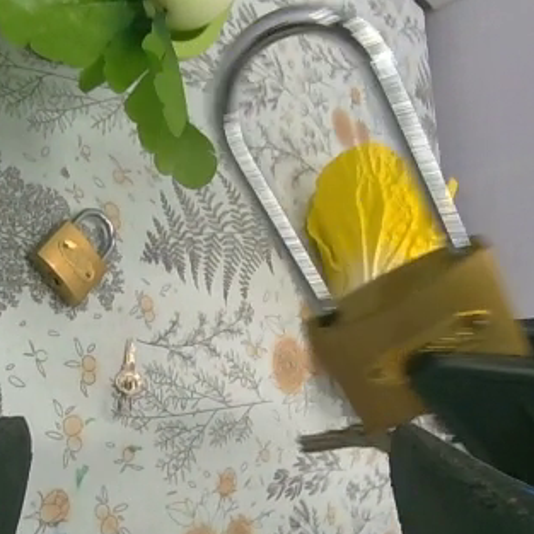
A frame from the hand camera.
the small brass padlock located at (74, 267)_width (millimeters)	35
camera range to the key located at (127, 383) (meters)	0.394
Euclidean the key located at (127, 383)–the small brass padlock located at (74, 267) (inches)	3.0
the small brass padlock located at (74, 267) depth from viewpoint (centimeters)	36.2
